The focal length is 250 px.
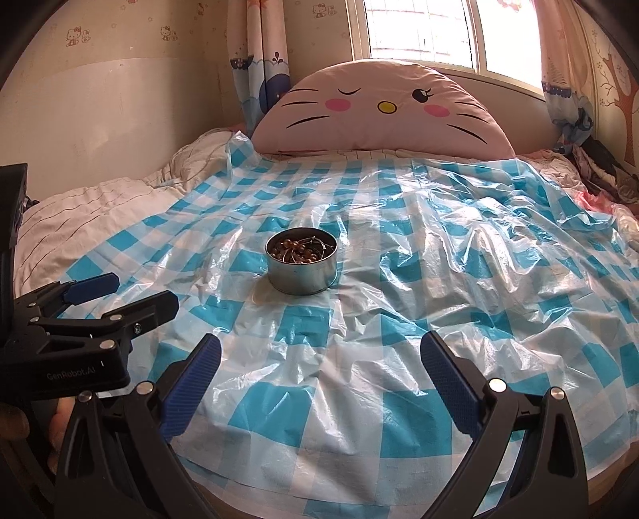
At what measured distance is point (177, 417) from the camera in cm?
6.4

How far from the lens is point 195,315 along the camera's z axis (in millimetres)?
257

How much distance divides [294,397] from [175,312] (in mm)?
110

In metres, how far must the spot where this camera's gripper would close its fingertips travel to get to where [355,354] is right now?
0.099

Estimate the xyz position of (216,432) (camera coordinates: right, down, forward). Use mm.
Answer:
(-76, 120, 138)

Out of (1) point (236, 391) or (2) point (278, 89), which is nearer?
(1) point (236, 391)

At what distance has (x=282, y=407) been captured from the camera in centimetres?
16.6

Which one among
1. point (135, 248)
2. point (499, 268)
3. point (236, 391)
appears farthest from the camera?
point (135, 248)

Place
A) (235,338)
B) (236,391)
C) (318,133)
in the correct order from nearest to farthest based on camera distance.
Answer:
(236,391) → (235,338) → (318,133)

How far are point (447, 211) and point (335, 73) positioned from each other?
31.83 inches

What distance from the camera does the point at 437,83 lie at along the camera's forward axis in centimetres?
71.6

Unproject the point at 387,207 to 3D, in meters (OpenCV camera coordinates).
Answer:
(0.136, -0.124, 0.479)

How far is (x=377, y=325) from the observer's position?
249mm

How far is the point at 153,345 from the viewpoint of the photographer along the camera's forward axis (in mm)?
210

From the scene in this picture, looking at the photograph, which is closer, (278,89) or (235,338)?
(235,338)

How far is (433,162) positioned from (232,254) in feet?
2.330

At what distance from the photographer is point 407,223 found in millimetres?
404

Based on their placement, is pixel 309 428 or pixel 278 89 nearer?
pixel 309 428

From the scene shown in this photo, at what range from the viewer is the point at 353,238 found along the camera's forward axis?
0.401 m

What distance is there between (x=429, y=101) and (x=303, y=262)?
882mm

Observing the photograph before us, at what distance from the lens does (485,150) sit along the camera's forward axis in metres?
0.708

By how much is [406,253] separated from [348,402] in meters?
0.231

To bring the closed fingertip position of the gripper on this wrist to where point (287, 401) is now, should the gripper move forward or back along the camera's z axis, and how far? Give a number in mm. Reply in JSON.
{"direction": "forward", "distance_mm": 42}

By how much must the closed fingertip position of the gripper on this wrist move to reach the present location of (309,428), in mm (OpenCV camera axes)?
(-10, 80, 22)

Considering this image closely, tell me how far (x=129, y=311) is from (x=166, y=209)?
21.92 inches

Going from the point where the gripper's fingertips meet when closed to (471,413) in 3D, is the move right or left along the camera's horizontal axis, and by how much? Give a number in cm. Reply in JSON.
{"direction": "right", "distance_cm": 4.9}

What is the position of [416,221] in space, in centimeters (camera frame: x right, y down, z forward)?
(16.3, -7.9, 39.5)
